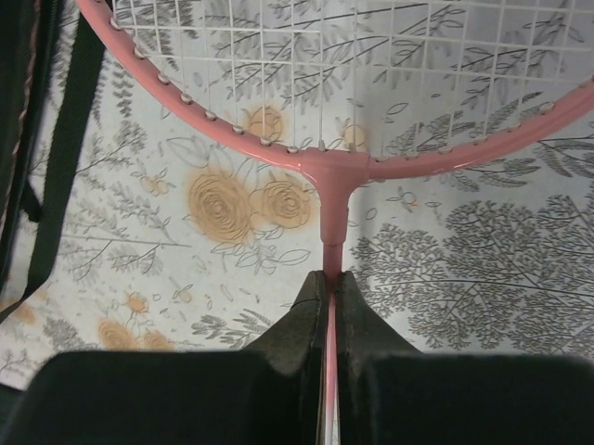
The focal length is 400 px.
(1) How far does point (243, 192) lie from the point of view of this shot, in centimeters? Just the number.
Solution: 21.4
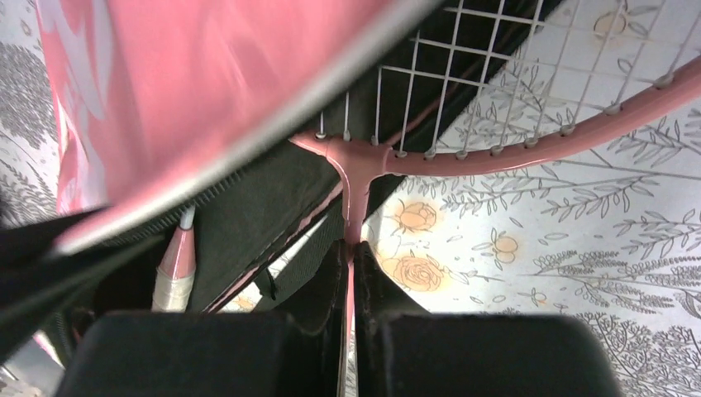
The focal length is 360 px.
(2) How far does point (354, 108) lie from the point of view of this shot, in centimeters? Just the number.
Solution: 15.8
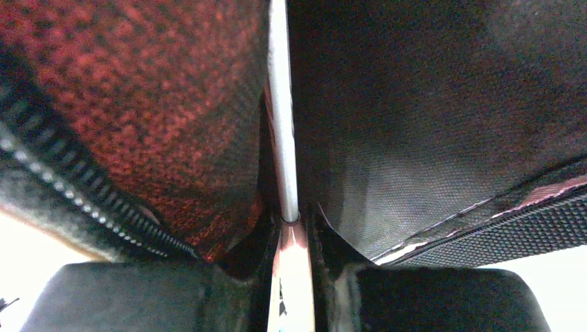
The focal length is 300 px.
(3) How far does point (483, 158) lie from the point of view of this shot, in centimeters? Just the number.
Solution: 12.5
